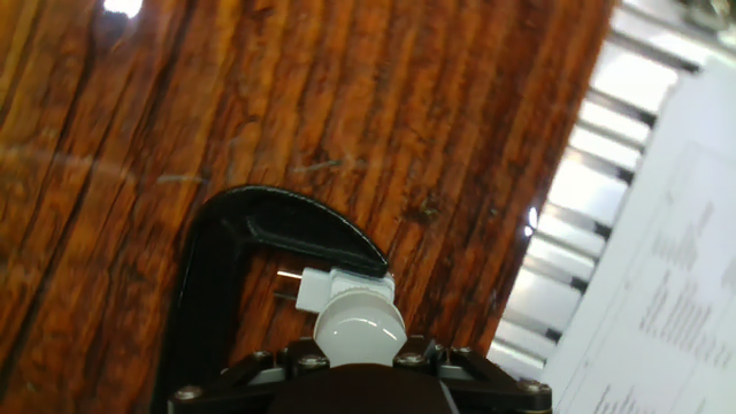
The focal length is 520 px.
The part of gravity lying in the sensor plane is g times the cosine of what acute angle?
83°

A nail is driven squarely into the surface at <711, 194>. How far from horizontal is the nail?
89°

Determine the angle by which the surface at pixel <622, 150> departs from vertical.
90°

